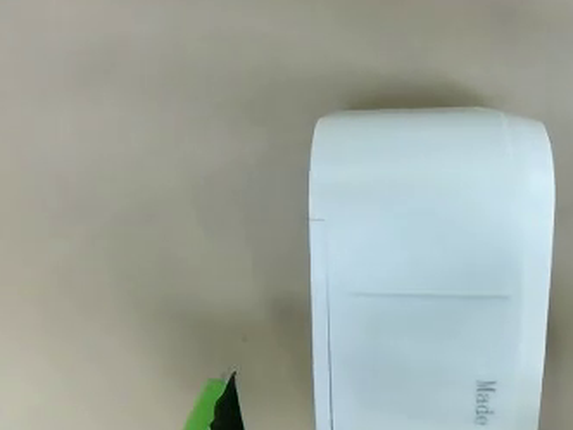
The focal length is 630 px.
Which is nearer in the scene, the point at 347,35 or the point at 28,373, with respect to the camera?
the point at 347,35

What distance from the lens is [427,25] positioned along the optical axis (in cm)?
17.3

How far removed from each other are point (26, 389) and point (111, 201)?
93mm

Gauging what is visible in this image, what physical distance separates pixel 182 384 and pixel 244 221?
65 mm

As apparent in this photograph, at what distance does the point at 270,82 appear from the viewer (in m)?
0.188

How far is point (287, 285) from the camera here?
0.199 m

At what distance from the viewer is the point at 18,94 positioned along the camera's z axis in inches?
8.37

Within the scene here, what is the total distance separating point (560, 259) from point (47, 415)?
202 mm

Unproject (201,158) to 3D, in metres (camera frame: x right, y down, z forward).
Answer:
(-0.027, -0.018, 0.198)

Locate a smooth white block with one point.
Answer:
[434, 335]

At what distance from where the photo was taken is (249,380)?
0.209m

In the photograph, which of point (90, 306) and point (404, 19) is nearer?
point (404, 19)

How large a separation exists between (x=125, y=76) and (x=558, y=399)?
0.574 ft

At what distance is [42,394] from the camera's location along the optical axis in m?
0.236

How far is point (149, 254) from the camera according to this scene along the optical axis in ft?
0.688

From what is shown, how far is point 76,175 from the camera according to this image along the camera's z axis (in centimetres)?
21.2

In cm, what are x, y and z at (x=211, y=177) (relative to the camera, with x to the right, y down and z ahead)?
(-2.4, -1.2, 19.9)
